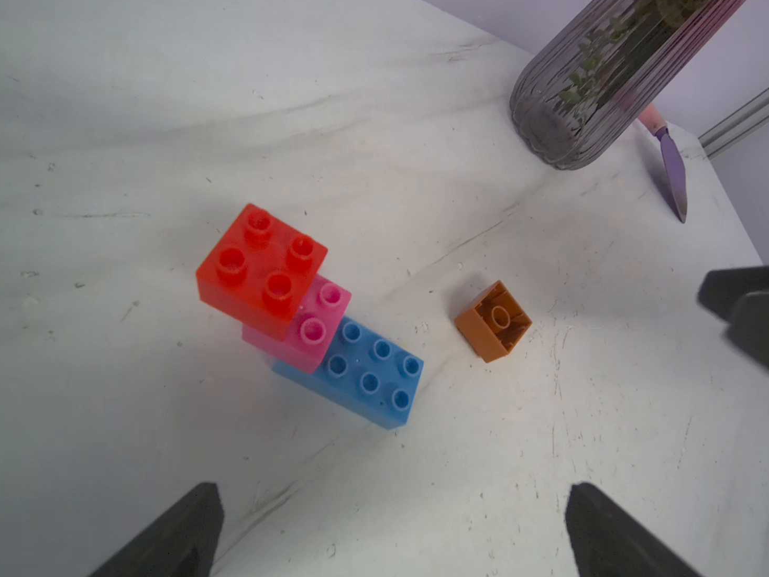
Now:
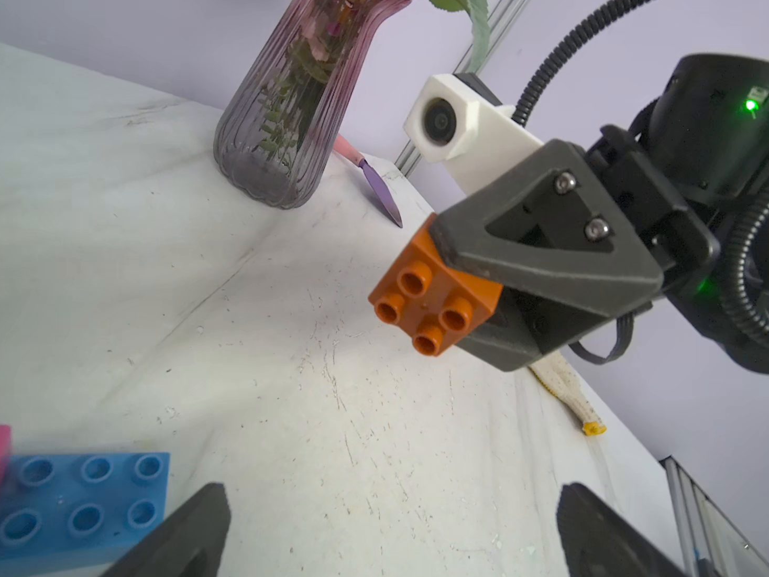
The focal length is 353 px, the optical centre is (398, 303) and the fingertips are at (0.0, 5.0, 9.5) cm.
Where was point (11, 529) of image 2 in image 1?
[333, 364]
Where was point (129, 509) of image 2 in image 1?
[394, 391]
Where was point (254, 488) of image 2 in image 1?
[467, 424]
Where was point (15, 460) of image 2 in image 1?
[343, 318]
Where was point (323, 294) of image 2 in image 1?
[573, 271]
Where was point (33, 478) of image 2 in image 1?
[348, 335]
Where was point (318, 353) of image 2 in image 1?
[551, 330]
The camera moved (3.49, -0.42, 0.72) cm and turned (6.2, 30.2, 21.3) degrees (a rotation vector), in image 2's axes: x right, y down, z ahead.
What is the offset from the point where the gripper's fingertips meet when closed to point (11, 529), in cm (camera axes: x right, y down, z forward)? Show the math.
Same point in image 1: (333, 364)
Lens distortion: small
Without the rotation = (333, 364) rotated by (-6.2, -30.2, -21.3) degrees = (143, 494)
Disparity in x = 143 - 11 = 132 px
Pixels from centre = 143 - 398 = -255 px
Depth = (focal length * move right - pixels from centre * move ahead) / disparity = (353 * 3.49 - (-255) * 0.72) / 132 = (1231.97 - (-183.6)) / 132 = 1415.57 / 132 = 10.7 cm
Right of the camera ≈ -11.8 cm
Down from the camera ≈ 6.4 cm
From the fingertips = (right, down, depth) - fingertips = (-11.8, 6.4, 10.7) - (0.0, 5.0, 9.5) = (-11.8, 1.4, 1.2) cm
Would closing now pinch that exact spot? no
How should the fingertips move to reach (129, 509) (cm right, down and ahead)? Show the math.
Same point in image 1: (394, 391)
Lens distortion: small
Without the rotation = (394, 391) rotated by (-6.2, -30.2, -21.3) degrees = (238, 481)
Disparity in x = 238 - 129 = 109 px
Pixels from centre = 238 - 398 = -160 px
Depth = (focal length * move right - pixels from centre * move ahead) / disparity = (353 * 3.49 - (-160) * 0.72) / 109 = (1231.97 - (-115.2)) / 109 = 1347.17 / 109 = 12.4 cm
Right of the camera ≈ -9.5 cm
Down from the camera ≈ 6.8 cm
From the fingertips = (right, down, depth) - fingertips = (-9.5, 6.8, 12.4) - (0.0, 5.0, 9.5) = (-9.5, 1.8, 2.9) cm
Would closing now pinch that exact spot? no
